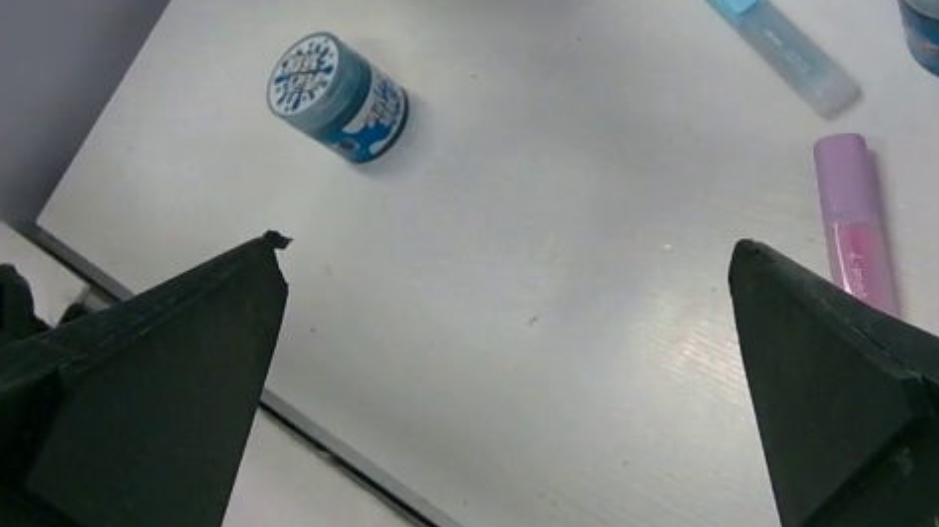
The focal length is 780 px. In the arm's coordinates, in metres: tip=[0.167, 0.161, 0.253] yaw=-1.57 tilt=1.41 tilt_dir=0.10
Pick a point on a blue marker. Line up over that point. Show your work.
Blue marker: pixel (784, 46)
Where the gripper would land: (806, 444)
Gap right in the image ~ 0.023 m (as if seen from straight overhead; perspective puts the point's pixel left of the landing spot)
Gap up in the image ~ 0.192 m
Image right, in the arm's axes = (cos(yaw), sin(yaw)) = (cos(-1.57), sin(-1.57)) = (0.001, -1.000)
Image up, in the arm's axes = (-sin(yaw), cos(yaw)) = (1.000, 0.001)
Move = gap right * image right + gap up * image up = 0.023 * (0.001, -1.000) + 0.192 * (1.000, 0.001) = (0.192, -0.023) m
New position = tip + move = (0.167, 0.161) + (0.192, -0.023) = (0.359, 0.138) m
Length of the move = sqrt(0.192**2 + (-0.023)**2) = 0.193 m
Lined up to begin with (within 0.02 m)? 0.193 >= 0.02, so no
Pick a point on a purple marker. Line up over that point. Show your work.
Purple marker: pixel (842, 156)
Where the gripper would land: (806, 444)
Gap right in the image ~ 0.040 m
Gap up in the image ~ 0.121 m
Image right, in the arm's axes = (cos(yaw), sin(yaw)) = (cos(-1.57), sin(-1.57)) = (0.001, -1.000)
Image up, in the arm's axes = (-sin(yaw), cos(yaw)) = (1.000, 0.001)
Move = gap right * image right + gap up * image up = 0.040 * (0.001, -1.000) + 0.121 * (1.000, 0.001) = (0.121, -0.040) m
New position = tip + move = (0.167, 0.161) + (0.121, -0.040) = (0.288, 0.121) m
Length of the move = sqrt(0.121**2 + (-0.040)**2) = 0.127 m
Lined up to begin with (within 0.02 m)? 0.127 >= 0.02, so no
